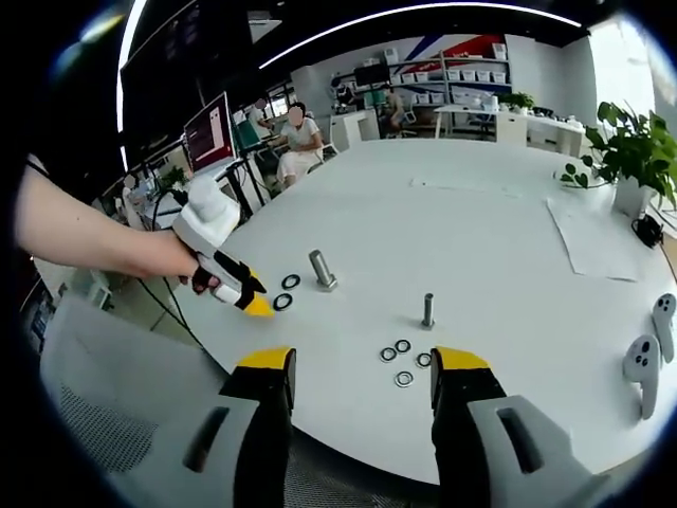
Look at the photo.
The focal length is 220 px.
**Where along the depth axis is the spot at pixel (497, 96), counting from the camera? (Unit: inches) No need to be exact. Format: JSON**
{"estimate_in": 79}

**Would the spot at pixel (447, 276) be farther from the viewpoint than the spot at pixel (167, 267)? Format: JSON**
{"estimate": true}

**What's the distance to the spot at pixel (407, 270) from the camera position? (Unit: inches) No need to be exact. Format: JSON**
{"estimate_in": 14}

